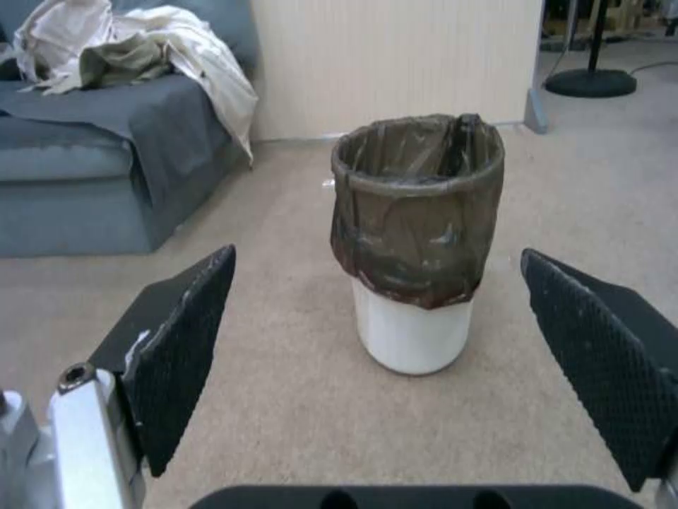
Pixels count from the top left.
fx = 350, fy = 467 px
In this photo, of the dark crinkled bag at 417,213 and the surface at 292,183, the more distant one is the surface at 292,183.
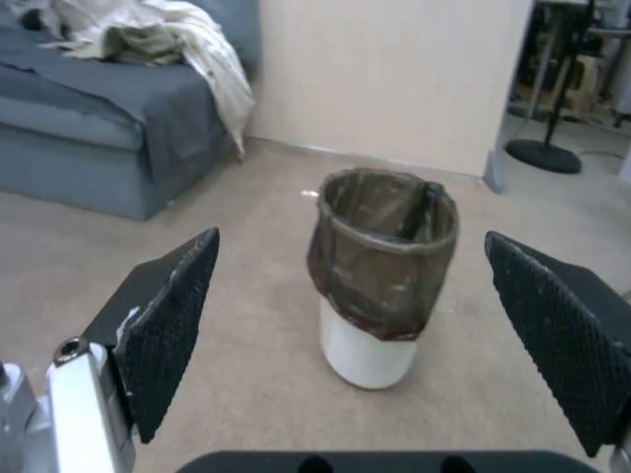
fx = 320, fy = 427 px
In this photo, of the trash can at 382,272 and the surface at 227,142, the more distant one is the surface at 227,142.
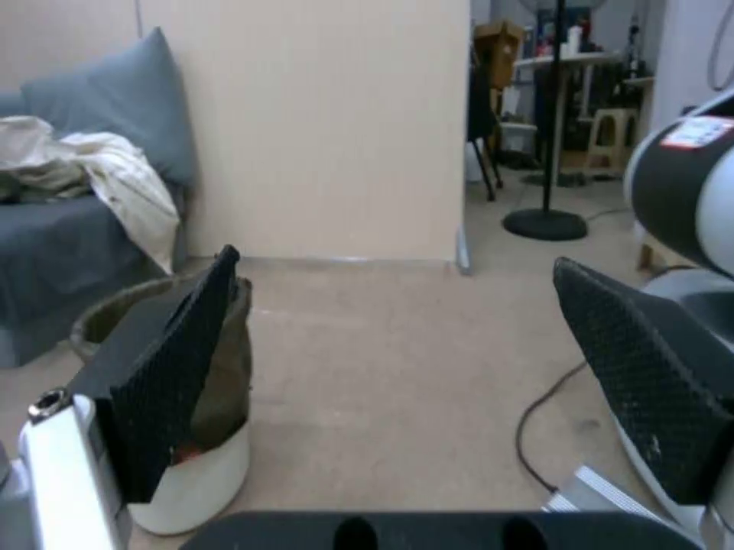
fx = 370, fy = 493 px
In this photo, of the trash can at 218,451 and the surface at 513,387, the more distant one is the surface at 513,387.
